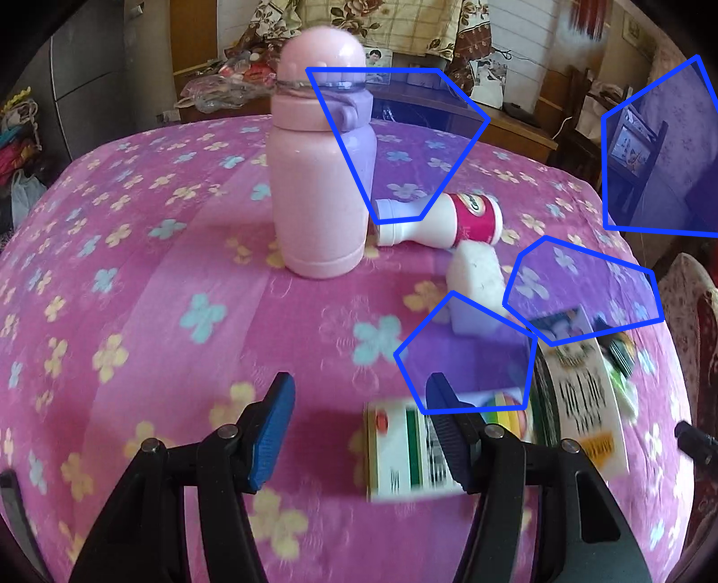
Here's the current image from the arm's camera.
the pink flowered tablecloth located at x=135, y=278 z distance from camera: 192 millimetres.
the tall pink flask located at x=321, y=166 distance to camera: 131 millimetres.
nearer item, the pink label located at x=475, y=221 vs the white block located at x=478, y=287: The white block.
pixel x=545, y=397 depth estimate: 127 millimetres.
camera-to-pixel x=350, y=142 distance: 126 millimetres.
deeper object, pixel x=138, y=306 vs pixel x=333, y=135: Pixel x=138, y=306.
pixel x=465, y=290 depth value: 165 millimetres.
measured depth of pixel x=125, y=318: 168 millimetres.
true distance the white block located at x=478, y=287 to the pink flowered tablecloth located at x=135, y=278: 283 millimetres.
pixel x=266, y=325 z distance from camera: 179 millimetres.
